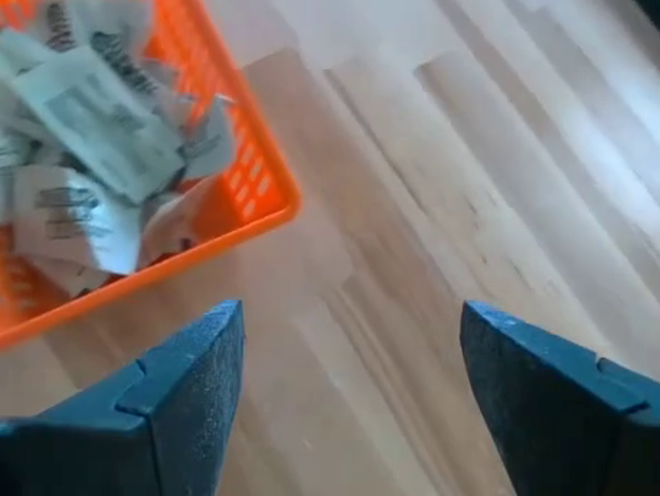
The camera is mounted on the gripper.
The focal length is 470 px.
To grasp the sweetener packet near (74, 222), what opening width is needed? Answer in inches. 1.2
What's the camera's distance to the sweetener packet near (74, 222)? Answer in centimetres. 16.8
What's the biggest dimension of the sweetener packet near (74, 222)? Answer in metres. 0.049
